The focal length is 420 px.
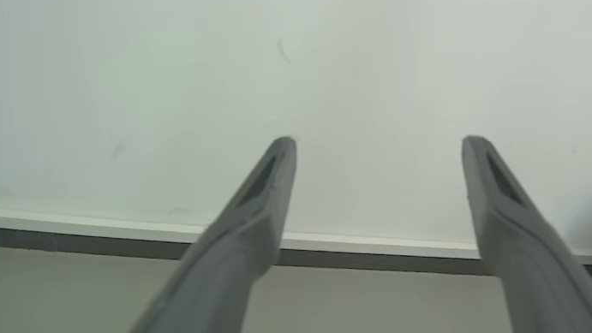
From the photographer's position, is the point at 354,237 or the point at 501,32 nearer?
the point at 501,32

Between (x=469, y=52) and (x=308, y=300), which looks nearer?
(x=469, y=52)

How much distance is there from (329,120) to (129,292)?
376 millimetres

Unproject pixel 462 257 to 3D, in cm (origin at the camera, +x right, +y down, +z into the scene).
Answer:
(28.6, 15.9, 69.2)

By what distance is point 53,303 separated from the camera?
0.623 metres

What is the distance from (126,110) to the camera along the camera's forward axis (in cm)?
56.4

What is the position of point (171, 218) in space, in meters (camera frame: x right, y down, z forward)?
(-0.178, 0.076, 0.659)

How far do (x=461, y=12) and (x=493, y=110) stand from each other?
0.154m

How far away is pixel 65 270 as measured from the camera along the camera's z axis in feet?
2.190

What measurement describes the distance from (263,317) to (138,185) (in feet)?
0.844

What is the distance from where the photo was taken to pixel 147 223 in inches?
26.07

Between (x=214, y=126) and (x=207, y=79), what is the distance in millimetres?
66

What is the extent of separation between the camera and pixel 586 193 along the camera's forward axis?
62.6cm

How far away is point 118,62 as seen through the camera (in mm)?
530

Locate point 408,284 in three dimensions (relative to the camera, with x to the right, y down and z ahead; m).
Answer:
(0.191, 0.202, 0.700)

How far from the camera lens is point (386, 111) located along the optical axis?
0.556 meters

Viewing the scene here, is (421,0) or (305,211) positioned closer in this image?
(421,0)

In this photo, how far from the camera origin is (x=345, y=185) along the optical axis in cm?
62.3

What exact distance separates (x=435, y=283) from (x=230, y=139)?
42.7 cm

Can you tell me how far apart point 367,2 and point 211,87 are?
220 millimetres

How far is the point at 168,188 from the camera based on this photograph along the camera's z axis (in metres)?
0.630
